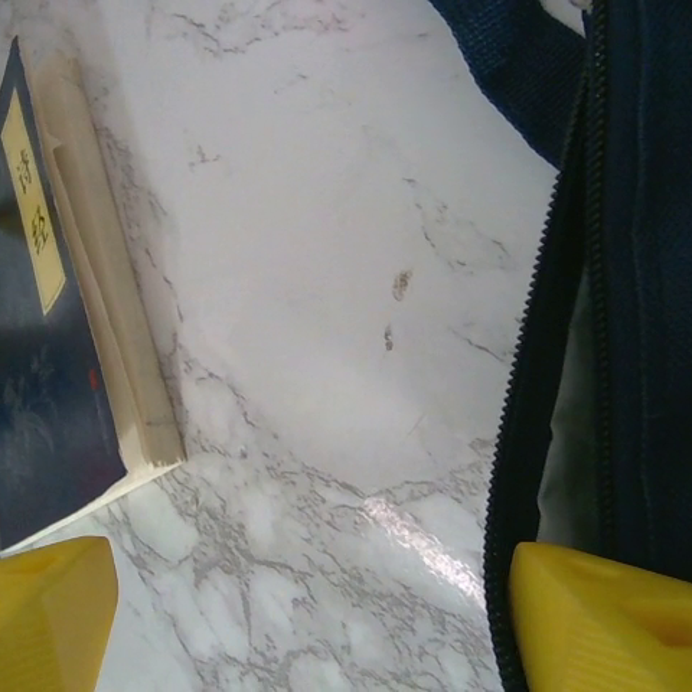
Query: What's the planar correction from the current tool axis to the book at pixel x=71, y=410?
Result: 0.091 m to the left / 0.036 m down
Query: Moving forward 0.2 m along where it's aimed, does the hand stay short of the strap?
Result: nope
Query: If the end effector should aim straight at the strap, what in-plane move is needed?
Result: 0.046 m to the right / 0.079 m up
